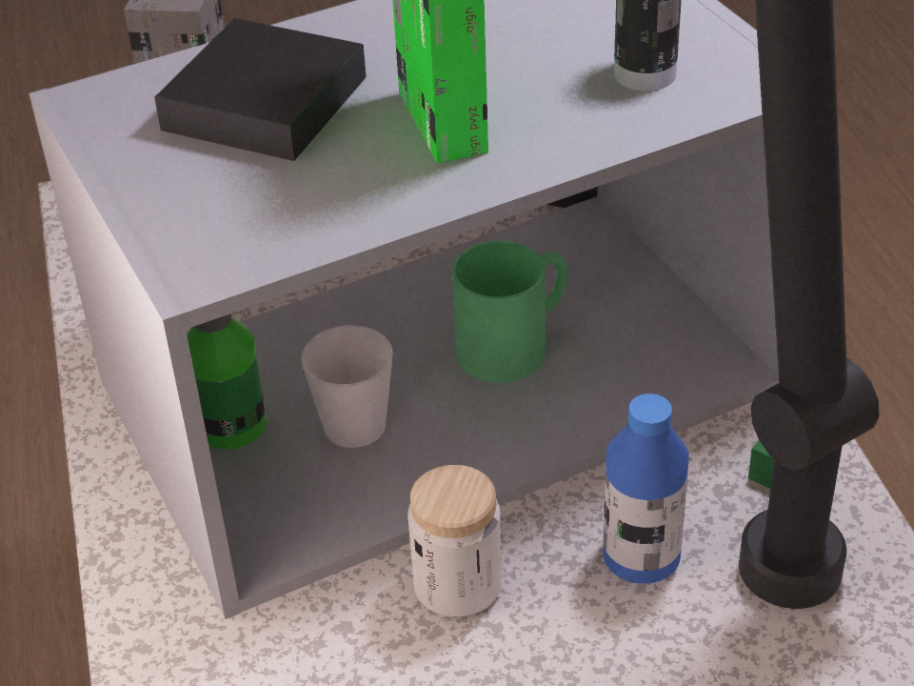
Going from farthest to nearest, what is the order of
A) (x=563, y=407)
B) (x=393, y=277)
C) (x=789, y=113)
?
(x=393, y=277) → (x=563, y=407) → (x=789, y=113)

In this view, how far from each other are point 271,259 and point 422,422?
322 millimetres

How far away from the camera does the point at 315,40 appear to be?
119.0 centimetres

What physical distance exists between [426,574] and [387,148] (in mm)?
308

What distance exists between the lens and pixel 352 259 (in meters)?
1.047

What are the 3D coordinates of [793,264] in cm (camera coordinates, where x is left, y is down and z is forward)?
(-21.4, -5.0, 102.0)

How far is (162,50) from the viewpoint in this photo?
1.484m

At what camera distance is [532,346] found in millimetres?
1348

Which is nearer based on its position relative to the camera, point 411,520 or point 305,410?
point 411,520

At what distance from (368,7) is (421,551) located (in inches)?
17.33

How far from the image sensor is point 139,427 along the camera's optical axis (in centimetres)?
127.3

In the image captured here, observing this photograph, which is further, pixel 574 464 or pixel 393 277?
pixel 393 277

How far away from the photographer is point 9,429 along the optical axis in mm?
2571

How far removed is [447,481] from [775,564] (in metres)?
0.248

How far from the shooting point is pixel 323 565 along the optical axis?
1.217 meters

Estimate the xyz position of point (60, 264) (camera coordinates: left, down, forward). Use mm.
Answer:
(377, -75, 1526)

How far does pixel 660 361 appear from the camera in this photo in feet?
4.508
